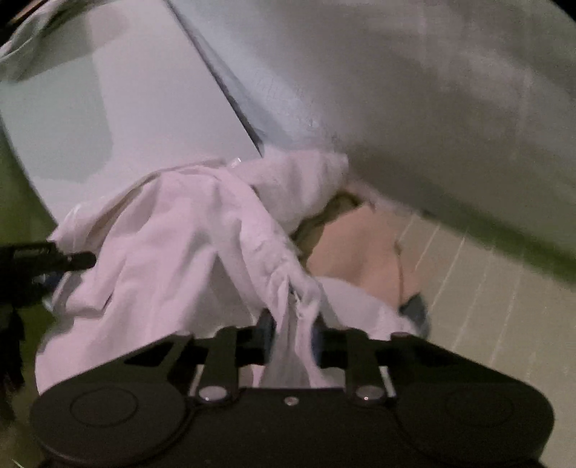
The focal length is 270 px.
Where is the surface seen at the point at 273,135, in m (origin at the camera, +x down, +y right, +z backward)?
(-0.198, -0.036, -0.449)

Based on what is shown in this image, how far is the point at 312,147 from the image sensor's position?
40.1cm

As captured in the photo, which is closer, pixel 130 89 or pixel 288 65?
pixel 288 65

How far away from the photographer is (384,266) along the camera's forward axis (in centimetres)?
23.6

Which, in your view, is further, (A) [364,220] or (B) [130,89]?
(B) [130,89]

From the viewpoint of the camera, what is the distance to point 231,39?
30.6cm

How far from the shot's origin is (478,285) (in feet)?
0.725

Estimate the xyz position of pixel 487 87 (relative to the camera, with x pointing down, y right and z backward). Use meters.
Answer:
(-0.119, 0.145, -0.135)

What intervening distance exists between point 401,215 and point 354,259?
15.1cm

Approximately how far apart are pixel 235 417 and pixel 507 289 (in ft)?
0.887

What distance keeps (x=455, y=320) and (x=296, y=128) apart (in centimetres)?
34.3

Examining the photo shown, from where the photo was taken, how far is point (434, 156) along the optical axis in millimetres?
238

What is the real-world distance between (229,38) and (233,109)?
15.7 centimetres

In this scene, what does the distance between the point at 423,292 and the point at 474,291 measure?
0.055 meters

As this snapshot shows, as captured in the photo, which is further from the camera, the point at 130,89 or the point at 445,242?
the point at 130,89

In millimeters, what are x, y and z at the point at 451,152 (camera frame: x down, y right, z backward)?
(-91, 151, -215)

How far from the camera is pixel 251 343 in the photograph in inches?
3.44

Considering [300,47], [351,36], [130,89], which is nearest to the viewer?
[351,36]

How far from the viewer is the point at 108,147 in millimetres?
352

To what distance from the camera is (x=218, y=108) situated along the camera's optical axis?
437 mm

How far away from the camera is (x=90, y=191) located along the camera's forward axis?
35.3 cm

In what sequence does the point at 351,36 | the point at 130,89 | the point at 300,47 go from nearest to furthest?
the point at 351,36 < the point at 300,47 < the point at 130,89

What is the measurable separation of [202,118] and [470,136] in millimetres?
425
